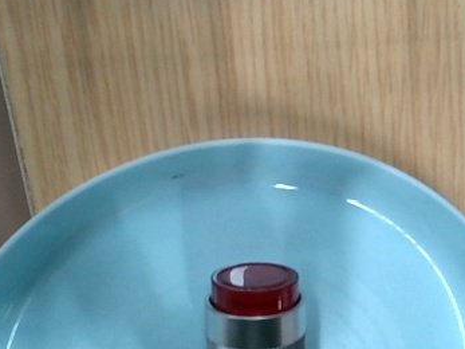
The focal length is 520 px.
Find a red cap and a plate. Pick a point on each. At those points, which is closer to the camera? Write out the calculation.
Red cap: pixel (247, 287), depth: about 12.9 cm
Plate: pixel (70, 333), depth: about 15.7 cm
Depths: 12.9 < 15.7
Closer: red cap
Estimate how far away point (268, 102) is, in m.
0.154
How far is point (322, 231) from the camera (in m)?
0.159
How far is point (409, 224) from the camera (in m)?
0.160
